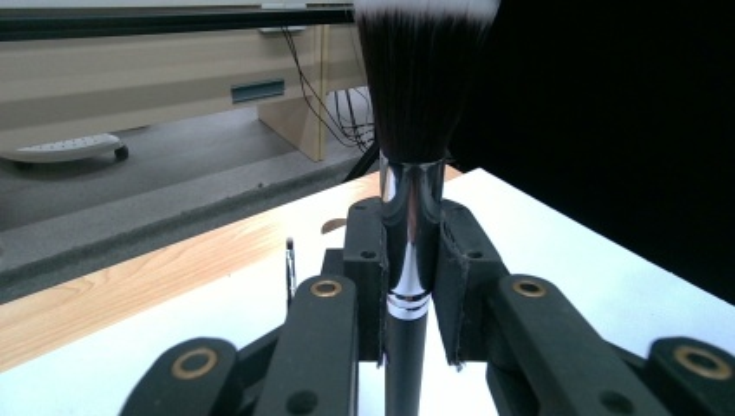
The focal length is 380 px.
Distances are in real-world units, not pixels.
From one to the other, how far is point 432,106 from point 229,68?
4.684ft

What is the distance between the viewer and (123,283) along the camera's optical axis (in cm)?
36.4

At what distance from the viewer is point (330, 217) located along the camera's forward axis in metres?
0.476

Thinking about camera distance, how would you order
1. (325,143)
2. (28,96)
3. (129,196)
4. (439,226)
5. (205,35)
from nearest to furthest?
(439,226)
(28,96)
(205,35)
(129,196)
(325,143)

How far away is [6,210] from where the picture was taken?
1.330 m

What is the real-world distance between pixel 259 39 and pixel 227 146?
0.669m

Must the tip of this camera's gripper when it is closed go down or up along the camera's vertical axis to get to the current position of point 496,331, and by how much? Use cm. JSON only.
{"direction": "down", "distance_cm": 1.7}

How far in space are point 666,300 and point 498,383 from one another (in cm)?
42.5

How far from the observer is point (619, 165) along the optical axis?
0.894 metres

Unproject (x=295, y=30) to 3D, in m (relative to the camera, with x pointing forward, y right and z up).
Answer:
(1.392, -0.270, 0.662)

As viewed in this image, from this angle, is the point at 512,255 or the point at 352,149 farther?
the point at 352,149

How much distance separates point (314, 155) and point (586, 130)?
1170mm

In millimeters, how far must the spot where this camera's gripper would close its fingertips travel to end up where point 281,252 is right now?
298

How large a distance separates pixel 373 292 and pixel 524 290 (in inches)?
1.15

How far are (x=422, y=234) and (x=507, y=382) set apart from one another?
0.114 feet

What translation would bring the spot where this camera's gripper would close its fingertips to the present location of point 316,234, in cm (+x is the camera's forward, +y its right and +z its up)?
(33.3, -7.1, -2.4)

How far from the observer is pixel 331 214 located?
1.577 ft

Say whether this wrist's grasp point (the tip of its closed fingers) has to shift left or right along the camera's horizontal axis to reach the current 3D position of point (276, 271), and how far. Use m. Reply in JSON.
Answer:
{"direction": "left", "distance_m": 0.100}

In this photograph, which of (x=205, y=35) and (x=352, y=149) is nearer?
(x=205, y=35)

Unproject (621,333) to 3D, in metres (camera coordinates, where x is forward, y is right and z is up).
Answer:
(0.345, 0.234, -0.116)

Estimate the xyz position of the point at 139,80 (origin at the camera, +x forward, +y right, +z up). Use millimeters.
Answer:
(1172, -717, 401)

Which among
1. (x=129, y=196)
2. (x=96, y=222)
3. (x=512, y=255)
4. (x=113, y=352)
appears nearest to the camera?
(x=113, y=352)

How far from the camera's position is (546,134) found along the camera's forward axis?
39.80 inches

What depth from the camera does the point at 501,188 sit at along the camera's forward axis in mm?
540

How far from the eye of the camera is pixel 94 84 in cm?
110.3

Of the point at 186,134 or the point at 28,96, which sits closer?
the point at 28,96

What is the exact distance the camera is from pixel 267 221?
0.461m
